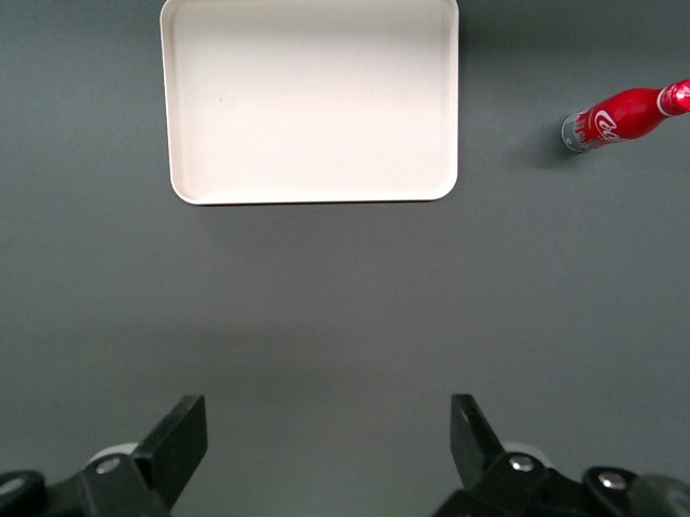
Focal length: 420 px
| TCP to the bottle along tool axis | 292 millimeters |
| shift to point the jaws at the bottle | Right 289 millimeters, then up 163 millimeters |
